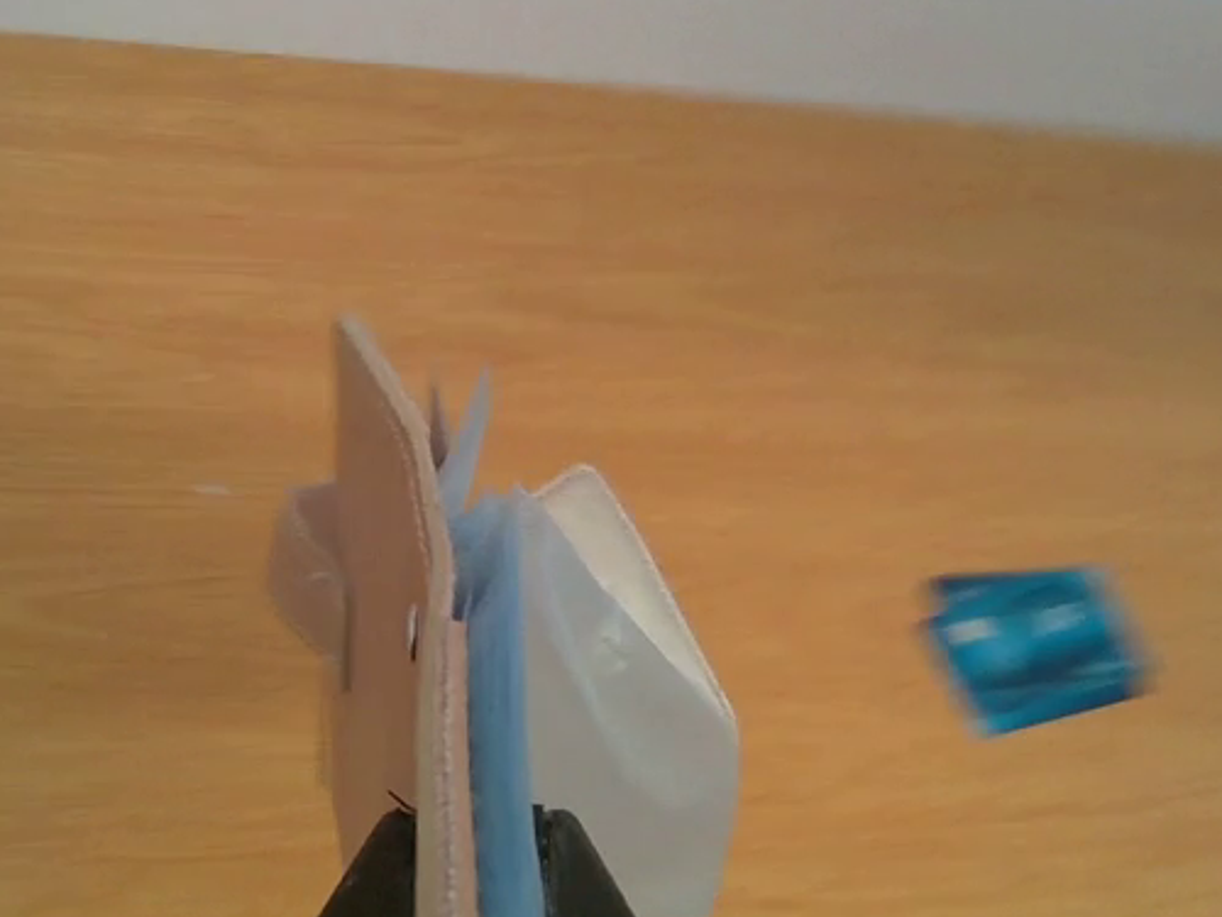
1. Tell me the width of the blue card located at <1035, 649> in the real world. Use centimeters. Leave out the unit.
6.5
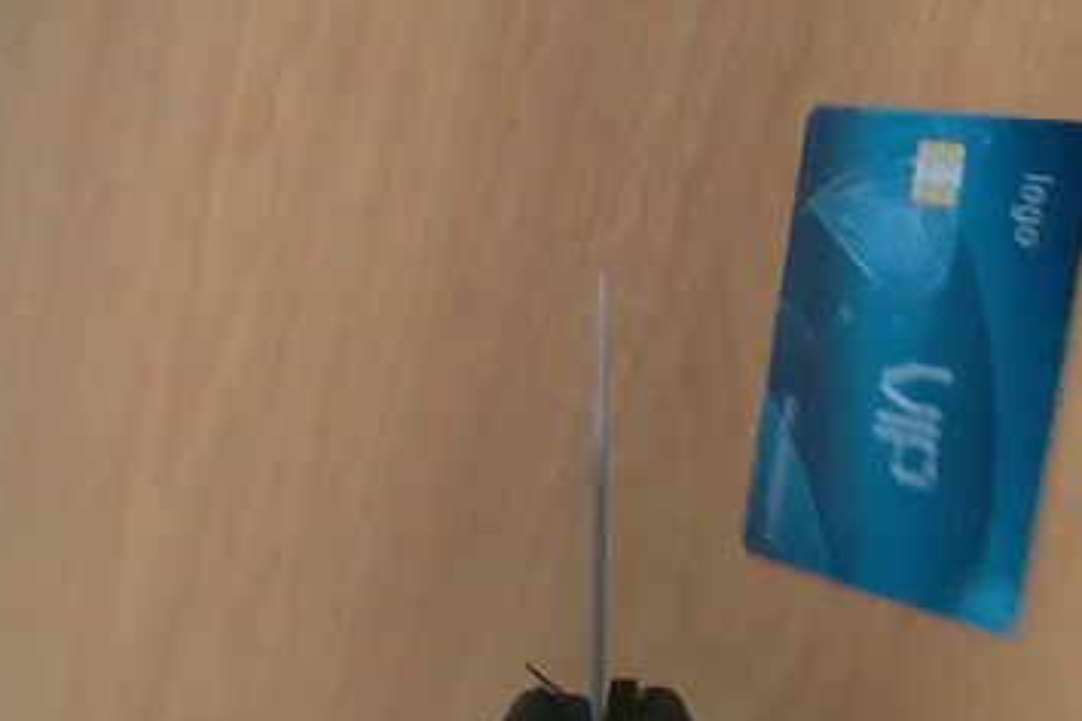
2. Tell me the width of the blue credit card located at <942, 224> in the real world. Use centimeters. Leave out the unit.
5.1
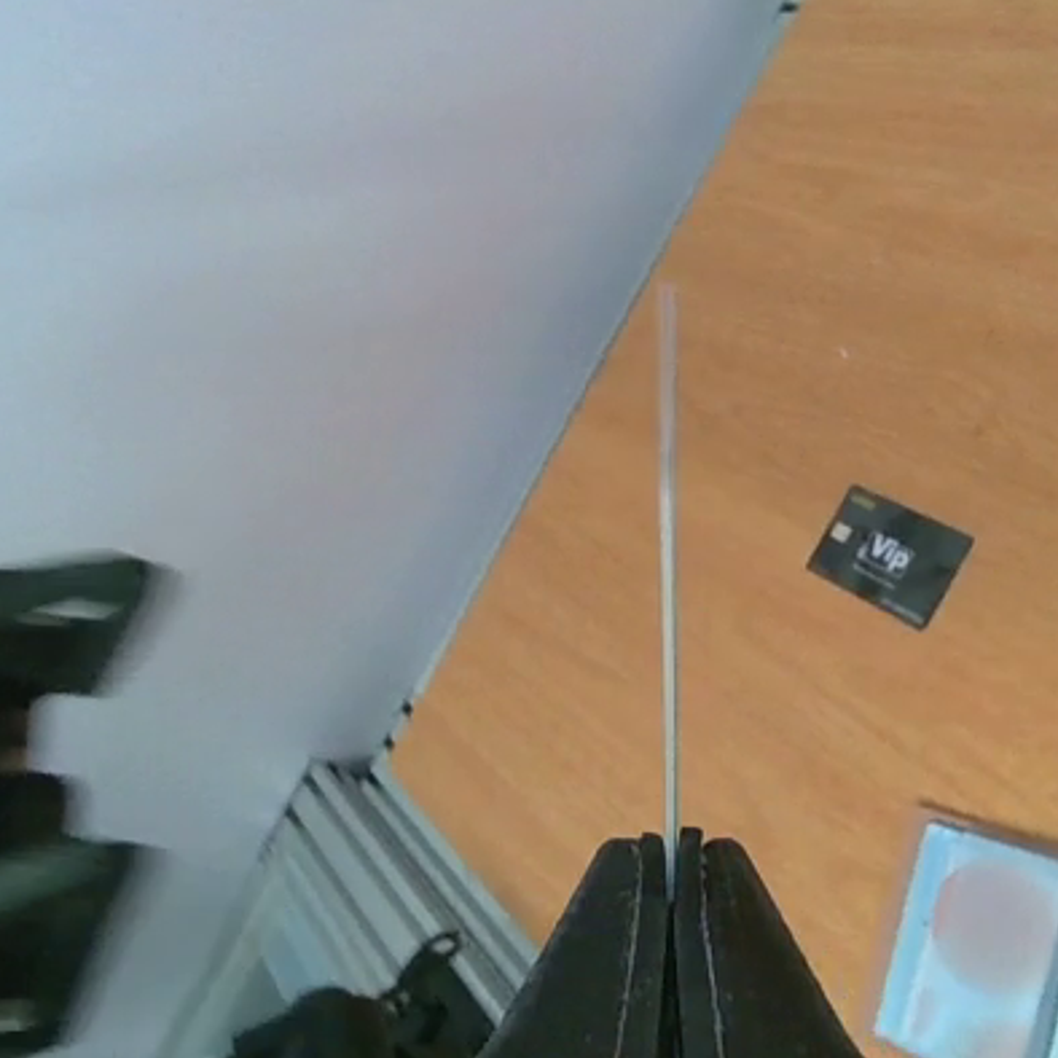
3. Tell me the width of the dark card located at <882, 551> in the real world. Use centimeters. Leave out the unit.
5.2
